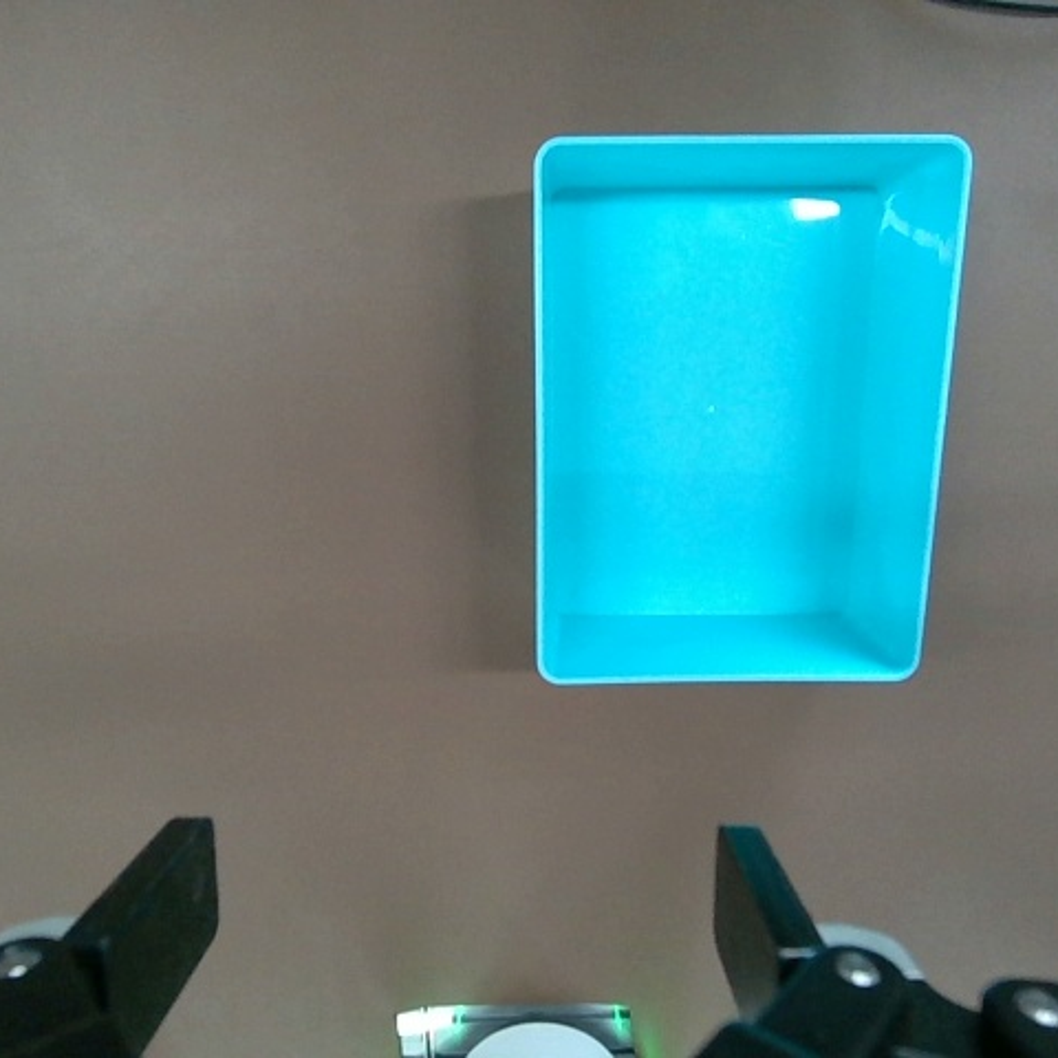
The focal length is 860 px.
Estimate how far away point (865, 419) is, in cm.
59.6
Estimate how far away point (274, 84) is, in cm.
54.8
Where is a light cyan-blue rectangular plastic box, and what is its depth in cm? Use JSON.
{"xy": [748, 296], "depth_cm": 57.9}
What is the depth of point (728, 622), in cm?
61.7
